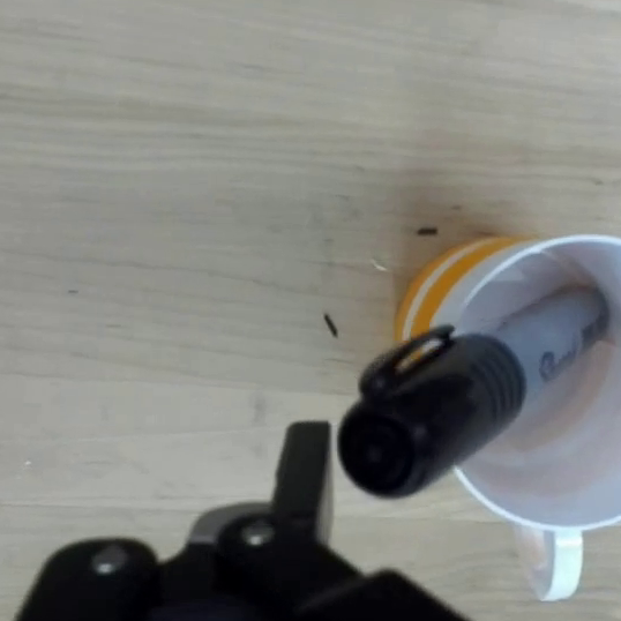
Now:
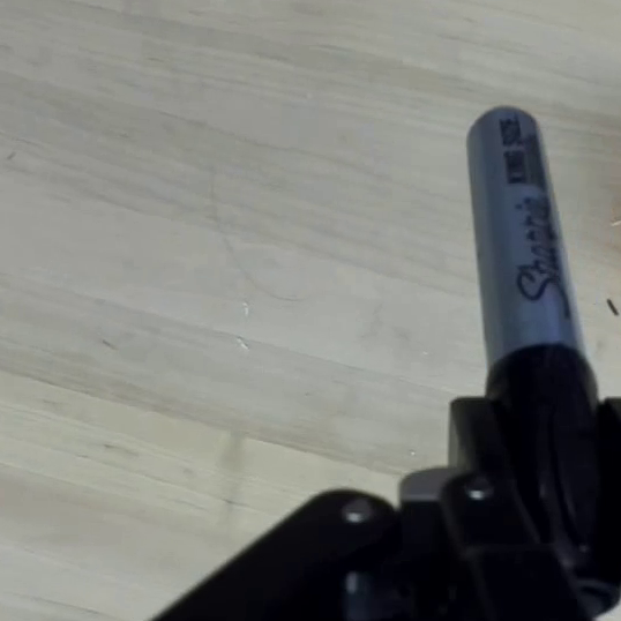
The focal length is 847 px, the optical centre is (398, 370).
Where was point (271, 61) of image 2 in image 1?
out of view
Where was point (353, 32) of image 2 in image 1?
out of view
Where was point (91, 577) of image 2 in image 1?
out of view
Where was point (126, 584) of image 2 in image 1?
out of view
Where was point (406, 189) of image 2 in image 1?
out of view
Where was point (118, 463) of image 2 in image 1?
out of view
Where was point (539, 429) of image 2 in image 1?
moved
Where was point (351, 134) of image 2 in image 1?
out of view
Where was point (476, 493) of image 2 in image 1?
on the gripper
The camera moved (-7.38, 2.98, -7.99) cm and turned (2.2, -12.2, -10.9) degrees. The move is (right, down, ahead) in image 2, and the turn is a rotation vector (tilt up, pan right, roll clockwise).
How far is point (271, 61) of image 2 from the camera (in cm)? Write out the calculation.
In image 1: out of view, so can't triangulate
Depth ≈ 35.0 cm
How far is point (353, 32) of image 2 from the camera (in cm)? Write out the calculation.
In image 1: out of view, so can't triangulate
Depth ≈ 34.6 cm
